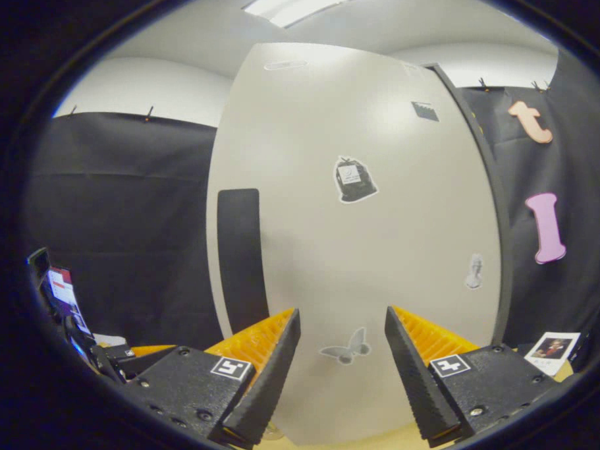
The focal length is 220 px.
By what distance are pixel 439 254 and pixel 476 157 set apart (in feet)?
0.638

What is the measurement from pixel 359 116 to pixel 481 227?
0.222 metres

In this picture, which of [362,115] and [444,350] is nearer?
[444,350]

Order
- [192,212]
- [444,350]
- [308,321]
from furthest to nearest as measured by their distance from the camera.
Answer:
1. [192,212]
2. [308,321]
3. [444,350]

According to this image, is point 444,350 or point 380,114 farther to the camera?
point 380,114

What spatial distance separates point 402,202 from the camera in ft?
0.630

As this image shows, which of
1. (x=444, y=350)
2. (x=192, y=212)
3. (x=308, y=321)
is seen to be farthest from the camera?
(x=192, y=212)

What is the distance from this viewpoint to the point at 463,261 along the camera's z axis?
18.7 centimetres

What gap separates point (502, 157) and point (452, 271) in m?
0.742

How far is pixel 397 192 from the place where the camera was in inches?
7.62

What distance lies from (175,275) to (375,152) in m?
0.768

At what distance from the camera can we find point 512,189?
450mm

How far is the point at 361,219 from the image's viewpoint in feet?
0.607

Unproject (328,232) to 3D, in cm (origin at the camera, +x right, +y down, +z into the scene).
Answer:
(2.4, 0.8, 18.0)

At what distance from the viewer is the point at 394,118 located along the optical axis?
213mm

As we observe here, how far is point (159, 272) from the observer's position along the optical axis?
2.239 feet

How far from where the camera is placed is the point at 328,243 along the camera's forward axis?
0.586 feet

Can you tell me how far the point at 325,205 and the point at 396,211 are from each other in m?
0.072

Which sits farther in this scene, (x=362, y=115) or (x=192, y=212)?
(x=192, y=212)

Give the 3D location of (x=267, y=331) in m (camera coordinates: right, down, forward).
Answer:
(-0.022, 0.073, 0.113)

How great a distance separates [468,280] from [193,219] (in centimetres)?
83.7

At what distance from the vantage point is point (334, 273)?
0.574 feet

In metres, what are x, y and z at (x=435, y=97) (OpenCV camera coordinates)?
(0.212, -0.247, 0.237)
